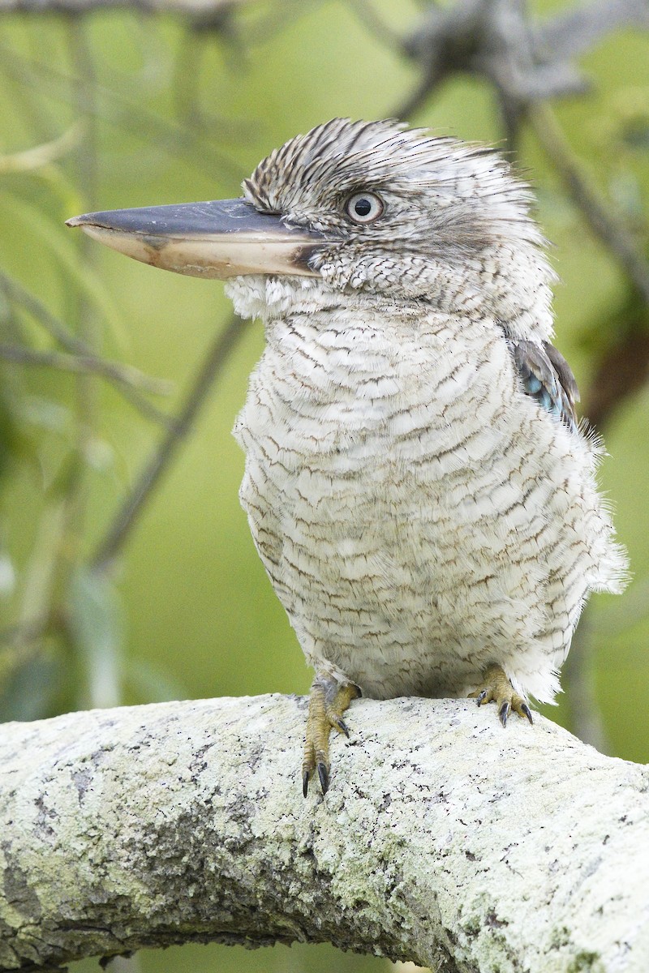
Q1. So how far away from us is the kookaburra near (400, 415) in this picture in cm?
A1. 55.1 centimeters

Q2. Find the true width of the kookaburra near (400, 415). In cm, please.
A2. 11.0 centimeters

